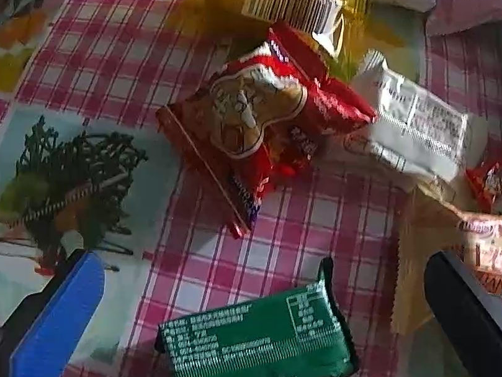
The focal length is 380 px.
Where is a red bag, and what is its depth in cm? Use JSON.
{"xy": [257, 119], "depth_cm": 15.9}
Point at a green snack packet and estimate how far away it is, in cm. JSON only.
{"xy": [278, 343], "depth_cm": 13.0}
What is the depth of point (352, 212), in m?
0.18
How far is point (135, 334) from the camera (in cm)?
15.3
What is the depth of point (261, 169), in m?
0.16
